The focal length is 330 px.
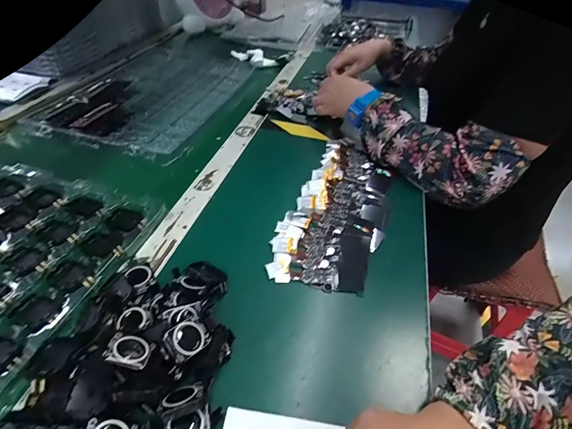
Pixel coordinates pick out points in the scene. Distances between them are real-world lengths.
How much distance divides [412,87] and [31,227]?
2.582 feet

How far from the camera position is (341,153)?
22.82 inches

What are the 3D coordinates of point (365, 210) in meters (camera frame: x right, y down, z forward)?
(0.108, -0.005, 0.453)

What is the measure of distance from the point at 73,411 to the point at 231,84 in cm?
72.2

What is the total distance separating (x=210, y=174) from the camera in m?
0.525

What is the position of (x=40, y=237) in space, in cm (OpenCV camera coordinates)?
(-30.0, 2.9, 40.7)

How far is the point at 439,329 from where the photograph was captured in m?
1.162

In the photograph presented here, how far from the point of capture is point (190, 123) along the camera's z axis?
65.4 centimetres

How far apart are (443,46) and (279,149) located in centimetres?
53.6

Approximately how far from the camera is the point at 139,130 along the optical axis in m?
0.620

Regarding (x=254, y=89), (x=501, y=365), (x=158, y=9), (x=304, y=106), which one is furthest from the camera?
(x=158, y=9)

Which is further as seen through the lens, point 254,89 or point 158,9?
point 158,9

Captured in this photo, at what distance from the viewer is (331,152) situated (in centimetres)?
56.3

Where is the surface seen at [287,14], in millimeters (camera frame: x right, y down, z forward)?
(5, -706, 1180)

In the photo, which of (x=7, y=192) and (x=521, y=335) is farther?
(x=7, y=192)

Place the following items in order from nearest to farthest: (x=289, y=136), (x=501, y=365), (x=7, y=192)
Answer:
(x=501, y=365) → (x=7, y=192) → (x=289, y=136)

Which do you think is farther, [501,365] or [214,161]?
[214,161]

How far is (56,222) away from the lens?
16.74 inches

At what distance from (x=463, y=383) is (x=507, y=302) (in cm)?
60.2

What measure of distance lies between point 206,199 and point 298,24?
3.065 feet

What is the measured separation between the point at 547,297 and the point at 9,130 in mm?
1111

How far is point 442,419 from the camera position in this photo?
24.4 cm

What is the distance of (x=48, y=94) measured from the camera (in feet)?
2.310
